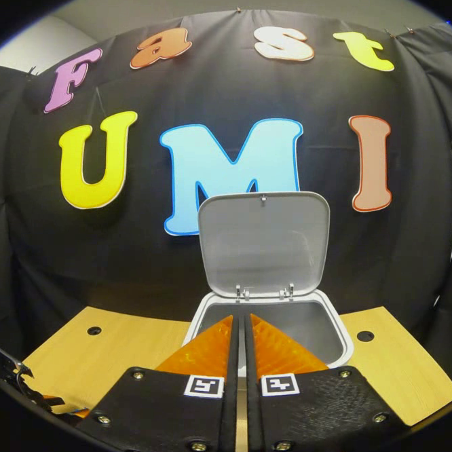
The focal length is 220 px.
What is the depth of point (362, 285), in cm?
57.2
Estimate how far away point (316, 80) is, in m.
0.443
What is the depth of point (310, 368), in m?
0.074
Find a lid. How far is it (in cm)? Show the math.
Pixel: (263, 229)
Endpoints: (201, 246), (327, 243)
Apparent size = sqrt((327 - 201)**2 + (246 - 243)**2) = 126 px
Physical size ~ 19.2 cm
Distance from the camera = focal length * physical size / apparent size = 220 * 19.2 / 126 = 33.5 cm
